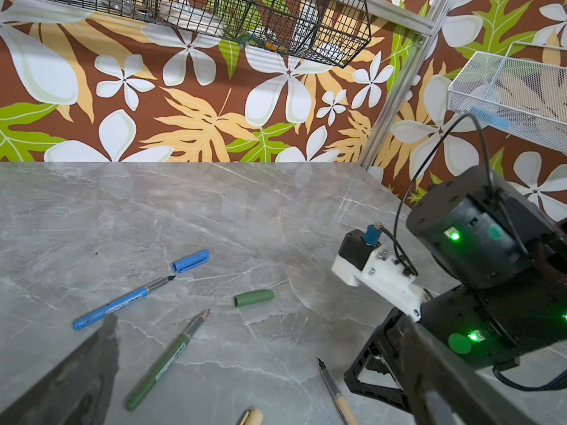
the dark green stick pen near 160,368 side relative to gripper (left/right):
Left.
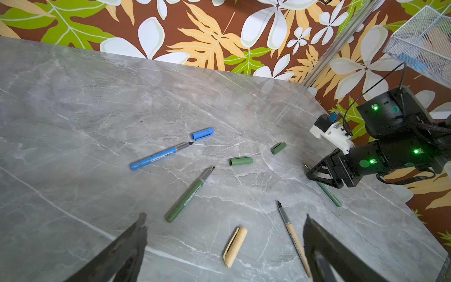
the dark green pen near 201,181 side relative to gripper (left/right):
Left.
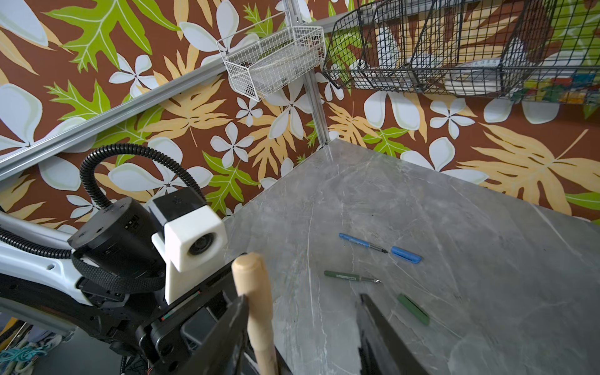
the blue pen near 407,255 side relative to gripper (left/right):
Right.
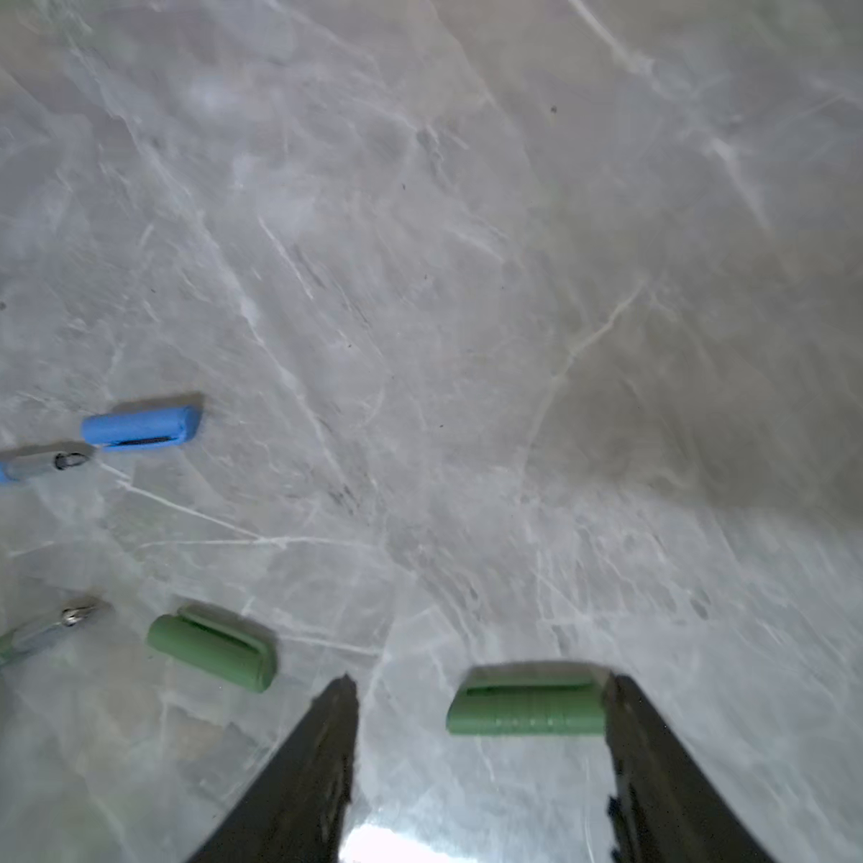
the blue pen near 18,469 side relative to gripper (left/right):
Left.
